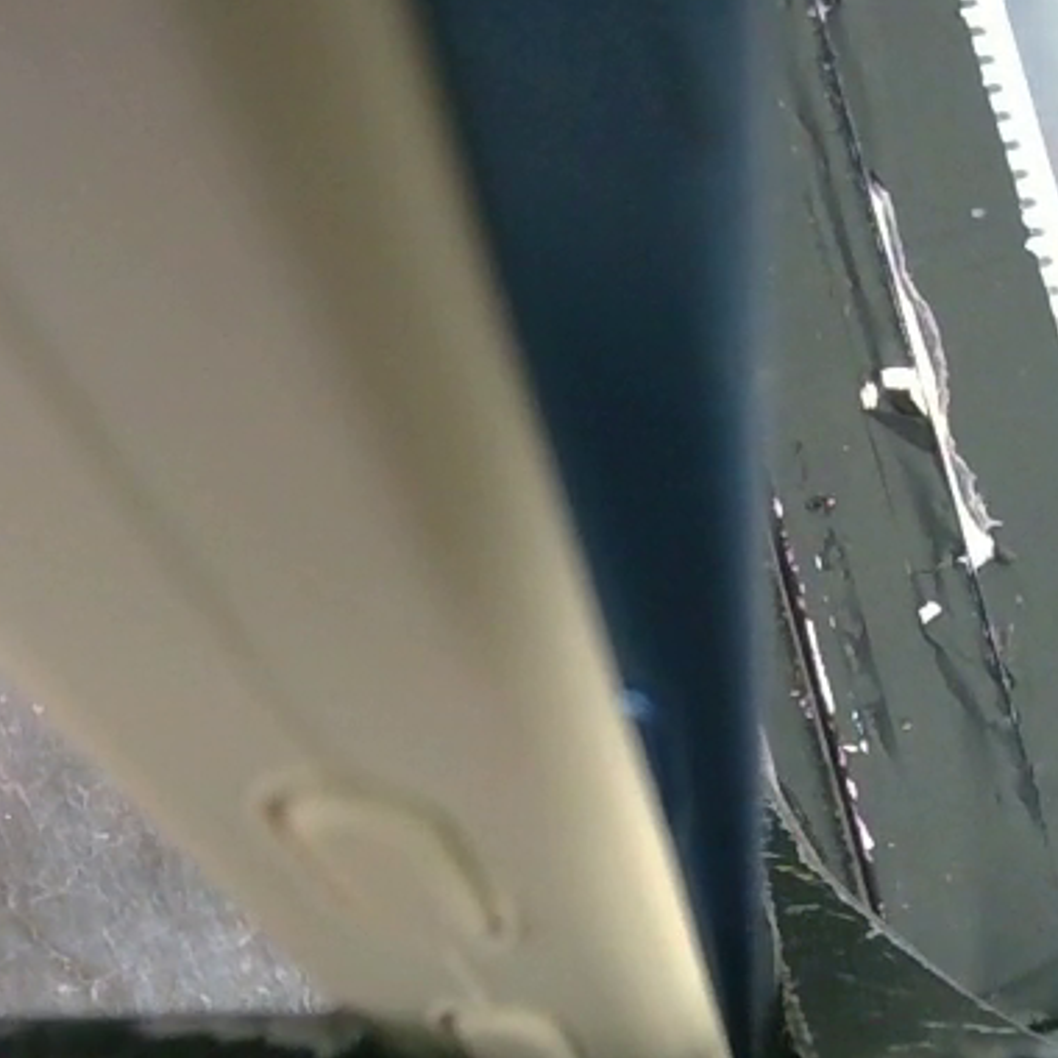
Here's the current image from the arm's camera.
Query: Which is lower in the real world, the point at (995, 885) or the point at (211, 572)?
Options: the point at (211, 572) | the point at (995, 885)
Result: the point at (995, 885)
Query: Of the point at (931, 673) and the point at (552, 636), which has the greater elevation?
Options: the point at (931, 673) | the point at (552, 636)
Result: the point at (552, 636)
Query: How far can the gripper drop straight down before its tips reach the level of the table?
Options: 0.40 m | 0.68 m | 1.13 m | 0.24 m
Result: 0.24 m
